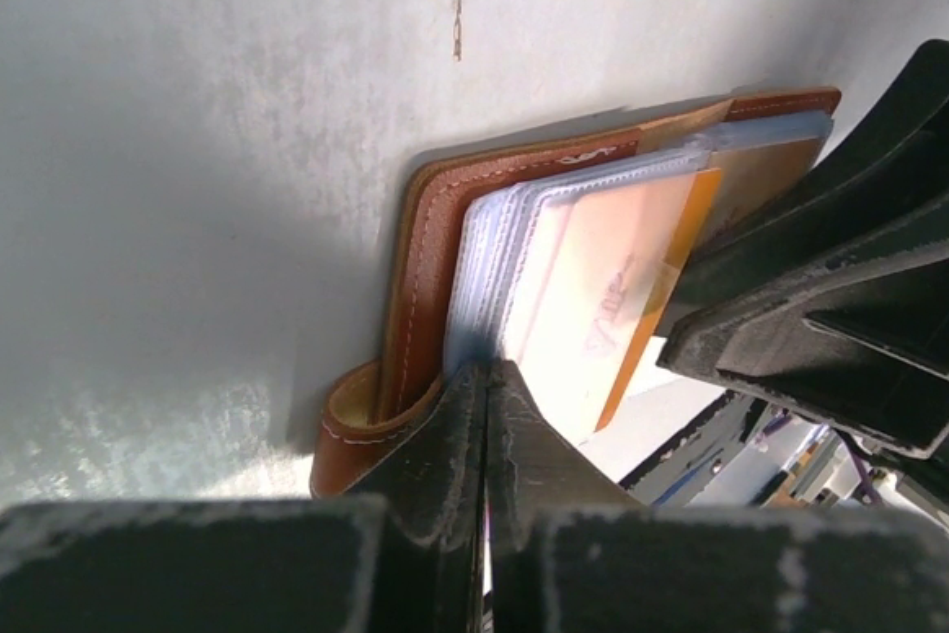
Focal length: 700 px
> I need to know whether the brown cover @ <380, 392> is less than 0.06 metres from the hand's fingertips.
yes
